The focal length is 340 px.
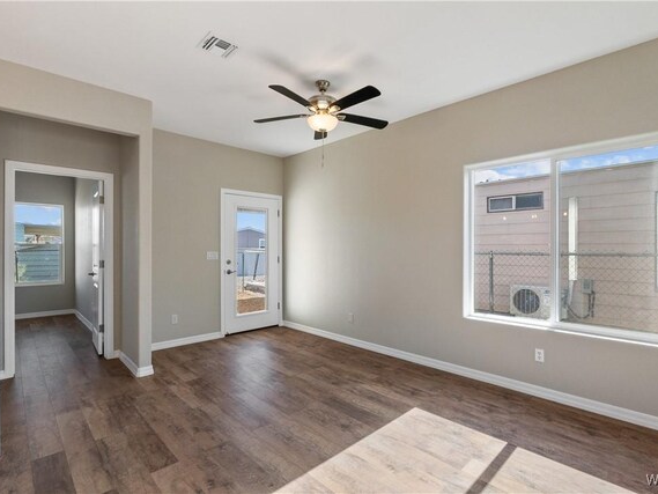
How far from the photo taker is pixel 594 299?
286cm

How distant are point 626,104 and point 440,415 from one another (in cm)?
285

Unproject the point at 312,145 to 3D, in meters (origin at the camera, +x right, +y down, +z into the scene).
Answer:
(-0.24, -1.55, 5.20)

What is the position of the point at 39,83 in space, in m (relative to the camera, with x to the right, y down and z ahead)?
(-2.53, -1.43, 3.08)

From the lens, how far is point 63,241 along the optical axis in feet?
22.5

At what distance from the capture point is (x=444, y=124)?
370cm

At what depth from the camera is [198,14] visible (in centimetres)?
229

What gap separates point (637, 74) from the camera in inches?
98.5

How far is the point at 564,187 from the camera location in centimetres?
301

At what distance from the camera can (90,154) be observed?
4.10 meters

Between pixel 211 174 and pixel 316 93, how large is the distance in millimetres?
2370

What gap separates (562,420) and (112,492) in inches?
122

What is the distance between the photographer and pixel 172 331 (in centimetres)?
470

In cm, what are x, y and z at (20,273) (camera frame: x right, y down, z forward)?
(-565, 49, 646)

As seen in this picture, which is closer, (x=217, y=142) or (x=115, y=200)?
(x=115, y=200)

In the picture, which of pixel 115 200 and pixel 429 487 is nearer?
pixel 429 487

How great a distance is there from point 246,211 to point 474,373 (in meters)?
3.96

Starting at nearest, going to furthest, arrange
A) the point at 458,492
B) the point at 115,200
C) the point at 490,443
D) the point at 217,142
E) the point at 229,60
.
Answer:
the point at 458,492 → the point at 490,443 → the point at 229,60 → the point at 115,200 → the point at 217,142

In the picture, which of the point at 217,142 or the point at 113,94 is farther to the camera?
the point at 217,142

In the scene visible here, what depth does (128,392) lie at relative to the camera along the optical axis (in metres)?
3.24

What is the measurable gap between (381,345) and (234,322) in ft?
7.64

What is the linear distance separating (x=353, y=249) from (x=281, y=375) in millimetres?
1938

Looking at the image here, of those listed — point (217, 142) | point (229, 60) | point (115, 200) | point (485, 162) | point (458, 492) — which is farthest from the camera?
point (217, 142)
